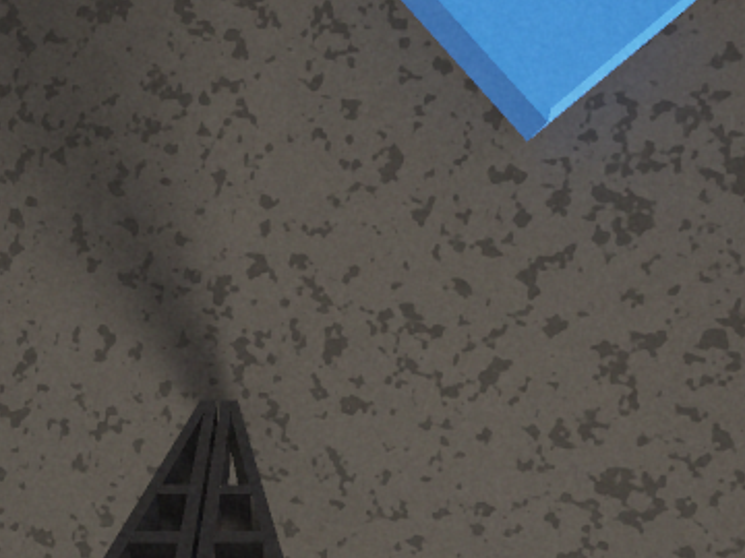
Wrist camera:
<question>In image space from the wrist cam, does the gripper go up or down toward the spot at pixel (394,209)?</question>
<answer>In the gripper's camera frame, the direction toward the spot at pixel (394,209) is up.</answer>
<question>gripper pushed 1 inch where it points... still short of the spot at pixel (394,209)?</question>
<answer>no</answer>
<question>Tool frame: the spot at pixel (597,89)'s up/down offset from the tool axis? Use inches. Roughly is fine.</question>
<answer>The vertical component of the spot at pixel (597,89)'s offset from the gripper axis, in the wrist image, is 2 inches up.</answer>
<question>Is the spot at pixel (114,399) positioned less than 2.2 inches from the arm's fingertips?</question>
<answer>yes</answer>
